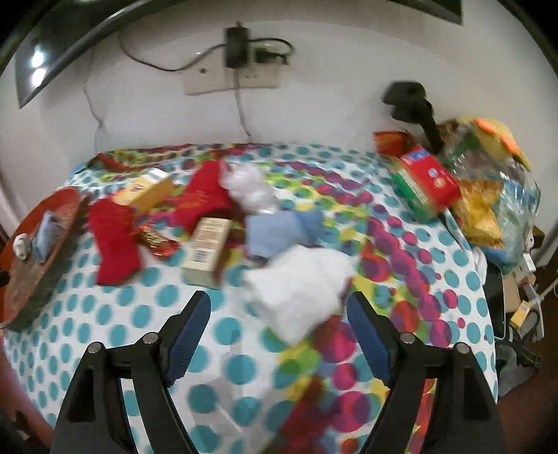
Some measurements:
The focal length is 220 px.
Estimate depth: the spot at pixel column 336, row 251. A rough figure will do. Tell me briefly.
=> Somewhere near 167 millimeters.
Nearer to camera: the spot at pixel column 382, row 334, or the spot at pixel column 237, row 386? Tell me briefly.
=> The spot at pixel column 382, row 334.
Which has the larger depth value, the spot at pixel column 237, row 107 or the spot at pixel column 166, row 189? Answer in a sentence.
=> The spot at pixel column 237, row 107 is deeper.
I need the actual distance from the spot at pixel column 128, row 172 to the spot at pixel column 237, row 386, not the on-screen one. A rough figure will do. Tell me briefly.
=> Approximately 430 millimeters.
Depth-wise, which is further back, the spot at pixel column 259, row 322 or the spot at pixel column 128, row 172? Answer in a sentence.
=> I'd go with the spot at pixel column 128, row 172.
how far is the spot at pixel column 237, row 107 from the spot at pixel column 382, row 334 in real life
A rough figure will do. Tell me briefly.
=> approx 394 millimeters
